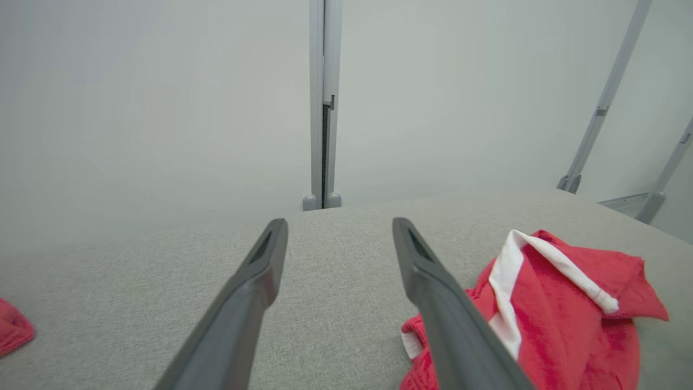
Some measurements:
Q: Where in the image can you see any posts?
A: column 606, row 103
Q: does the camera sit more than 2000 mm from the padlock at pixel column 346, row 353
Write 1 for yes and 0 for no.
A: not found
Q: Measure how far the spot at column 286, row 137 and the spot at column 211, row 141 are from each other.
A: 171 mm
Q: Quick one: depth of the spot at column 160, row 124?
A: 560 mm
